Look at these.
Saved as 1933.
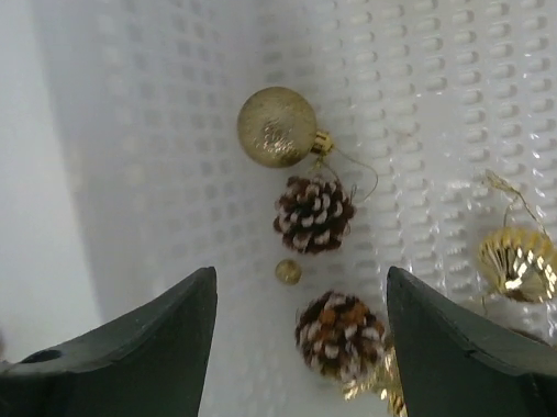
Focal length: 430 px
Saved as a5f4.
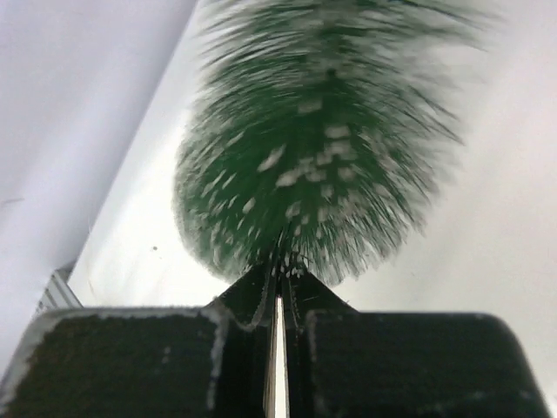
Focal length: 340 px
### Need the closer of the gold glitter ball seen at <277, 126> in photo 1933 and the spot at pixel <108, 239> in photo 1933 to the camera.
the gold glitter ball seen at <277, 126> in photo 1933

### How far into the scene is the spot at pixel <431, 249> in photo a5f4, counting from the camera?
31.5 cm

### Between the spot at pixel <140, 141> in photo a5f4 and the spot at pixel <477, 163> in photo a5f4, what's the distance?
52.1 cm

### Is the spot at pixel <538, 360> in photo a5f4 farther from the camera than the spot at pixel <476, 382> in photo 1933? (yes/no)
yes

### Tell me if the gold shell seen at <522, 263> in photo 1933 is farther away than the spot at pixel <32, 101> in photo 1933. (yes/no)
no

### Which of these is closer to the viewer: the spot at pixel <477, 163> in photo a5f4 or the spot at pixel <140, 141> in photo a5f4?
the spot at pixel <477, 163> in photo a5f4

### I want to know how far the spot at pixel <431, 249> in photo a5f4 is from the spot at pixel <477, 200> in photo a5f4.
5.9 cm

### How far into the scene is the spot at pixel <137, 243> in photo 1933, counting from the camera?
25.4 cm

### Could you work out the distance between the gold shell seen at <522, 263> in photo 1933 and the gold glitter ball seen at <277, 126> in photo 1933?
12.6 cm

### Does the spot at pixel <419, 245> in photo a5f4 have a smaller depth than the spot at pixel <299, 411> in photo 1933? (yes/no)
no

